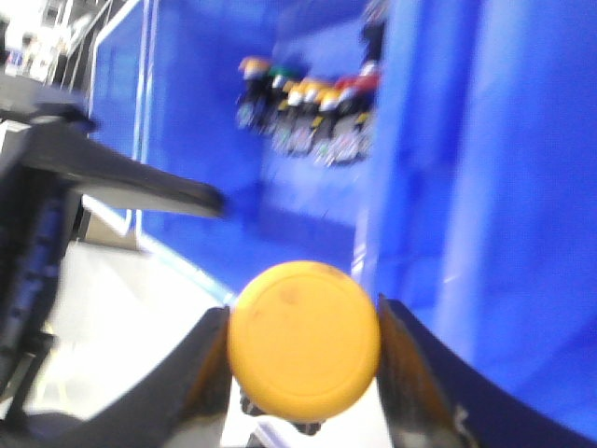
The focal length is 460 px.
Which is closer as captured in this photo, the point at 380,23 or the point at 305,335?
the point at 305,335

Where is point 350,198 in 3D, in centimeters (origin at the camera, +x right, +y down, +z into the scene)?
(5.7, -1.5, 47.4)

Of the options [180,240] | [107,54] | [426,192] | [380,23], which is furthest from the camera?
[107,54]

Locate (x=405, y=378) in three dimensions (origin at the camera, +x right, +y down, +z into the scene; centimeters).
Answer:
(2.1, 3.2, 9.0)

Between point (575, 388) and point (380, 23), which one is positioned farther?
point (380, 23)

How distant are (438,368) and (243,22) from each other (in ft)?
1.918

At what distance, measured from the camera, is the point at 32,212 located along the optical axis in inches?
6.79

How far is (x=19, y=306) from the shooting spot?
17.7 centimetres

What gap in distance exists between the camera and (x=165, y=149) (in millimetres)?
563

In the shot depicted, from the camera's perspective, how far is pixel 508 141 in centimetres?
16.0

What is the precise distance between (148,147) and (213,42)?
0.155 m

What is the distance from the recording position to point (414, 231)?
22.4 cm

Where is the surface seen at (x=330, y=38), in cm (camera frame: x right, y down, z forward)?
(3.9, -19.6, 51.9)

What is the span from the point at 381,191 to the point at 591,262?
0.304 feet

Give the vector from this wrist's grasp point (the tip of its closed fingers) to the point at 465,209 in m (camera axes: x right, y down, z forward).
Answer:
(0.059, -0.033, 0.051)

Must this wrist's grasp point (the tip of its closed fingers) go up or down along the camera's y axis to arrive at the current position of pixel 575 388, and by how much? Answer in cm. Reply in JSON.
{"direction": "down", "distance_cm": 4.4}

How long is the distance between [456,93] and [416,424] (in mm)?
162

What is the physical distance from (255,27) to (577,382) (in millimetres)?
538

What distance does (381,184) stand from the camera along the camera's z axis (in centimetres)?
20.7

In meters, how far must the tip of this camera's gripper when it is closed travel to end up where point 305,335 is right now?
0.006

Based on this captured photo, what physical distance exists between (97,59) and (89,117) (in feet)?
2.638

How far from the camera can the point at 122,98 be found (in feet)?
3.093

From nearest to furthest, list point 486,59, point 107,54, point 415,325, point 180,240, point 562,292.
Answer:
point 415,325, point 486,59, point 562,292, point 180,240, point 107,54

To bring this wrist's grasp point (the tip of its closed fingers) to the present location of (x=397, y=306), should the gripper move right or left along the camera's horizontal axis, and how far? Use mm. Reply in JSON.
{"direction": "right", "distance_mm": 21}

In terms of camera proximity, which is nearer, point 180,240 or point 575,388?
point 575,388

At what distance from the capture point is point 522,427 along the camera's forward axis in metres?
0.064

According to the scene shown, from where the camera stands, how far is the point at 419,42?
203mm
